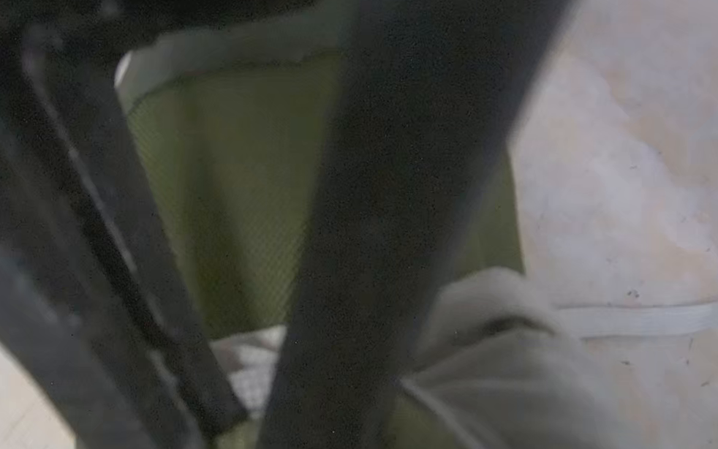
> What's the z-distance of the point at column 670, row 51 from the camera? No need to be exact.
approximately 257 millimetres
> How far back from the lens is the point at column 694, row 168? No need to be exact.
approximately 234 millimetres
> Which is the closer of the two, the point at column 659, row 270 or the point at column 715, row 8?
the point at column 659, row 270
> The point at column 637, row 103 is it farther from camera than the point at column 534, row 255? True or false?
true
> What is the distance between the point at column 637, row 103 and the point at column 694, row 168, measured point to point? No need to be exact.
approximately 32 millimetres
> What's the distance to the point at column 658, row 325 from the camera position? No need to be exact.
approximately 200 millimetres
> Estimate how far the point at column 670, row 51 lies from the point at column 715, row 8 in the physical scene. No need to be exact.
approximately 34 millimetres
